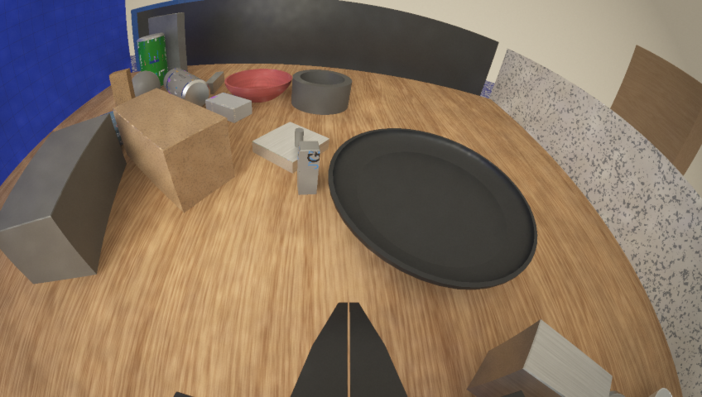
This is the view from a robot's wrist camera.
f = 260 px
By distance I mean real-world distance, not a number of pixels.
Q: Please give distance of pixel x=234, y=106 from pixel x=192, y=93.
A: approx. 9 cm
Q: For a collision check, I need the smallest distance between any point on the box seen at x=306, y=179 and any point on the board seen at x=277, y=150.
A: approx. 2 cm
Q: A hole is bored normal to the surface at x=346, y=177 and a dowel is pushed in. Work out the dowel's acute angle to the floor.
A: approx. 69°
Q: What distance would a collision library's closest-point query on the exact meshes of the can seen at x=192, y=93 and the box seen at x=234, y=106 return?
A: approx. 2 cm
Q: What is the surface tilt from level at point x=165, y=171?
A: approx. 89°
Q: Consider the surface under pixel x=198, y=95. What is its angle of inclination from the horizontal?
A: approx. 90°
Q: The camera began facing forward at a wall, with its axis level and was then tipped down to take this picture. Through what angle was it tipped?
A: approx. 42°
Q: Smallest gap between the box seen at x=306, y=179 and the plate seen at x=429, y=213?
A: approx. 1 cm
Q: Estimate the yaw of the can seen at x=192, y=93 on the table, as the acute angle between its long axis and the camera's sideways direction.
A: approx. 39°
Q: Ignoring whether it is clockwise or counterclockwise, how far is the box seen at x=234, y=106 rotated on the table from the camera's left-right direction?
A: approx. 26°
